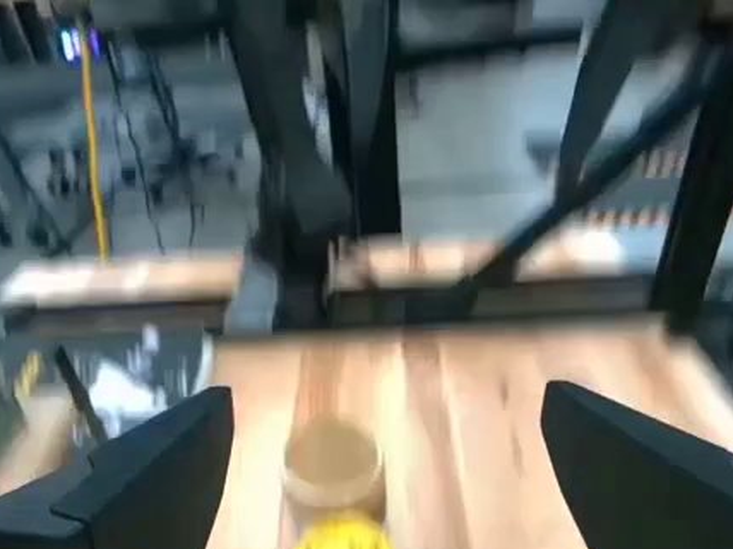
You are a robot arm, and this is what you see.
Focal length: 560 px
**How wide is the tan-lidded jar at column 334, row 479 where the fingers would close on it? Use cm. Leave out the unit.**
5.3

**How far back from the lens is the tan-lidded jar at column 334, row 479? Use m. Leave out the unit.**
0.292

